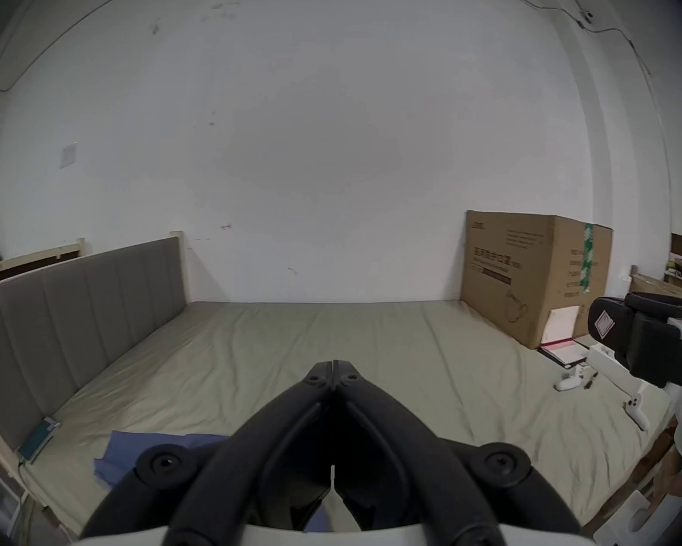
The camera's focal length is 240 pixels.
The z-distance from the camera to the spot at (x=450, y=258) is 1.23 metres.
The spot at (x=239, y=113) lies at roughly 0.97 metres from the camera.
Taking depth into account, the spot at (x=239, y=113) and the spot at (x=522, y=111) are 1.66 metres apart.
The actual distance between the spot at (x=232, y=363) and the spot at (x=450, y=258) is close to 1.13 metres.
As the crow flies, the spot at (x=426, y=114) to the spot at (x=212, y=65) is 1.19 metres.
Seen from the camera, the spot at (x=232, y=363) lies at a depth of 0.66 metres.
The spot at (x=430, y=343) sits 0.82 metres from the camera.
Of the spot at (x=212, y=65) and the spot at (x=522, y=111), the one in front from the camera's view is the spot at (x=212, y=65).
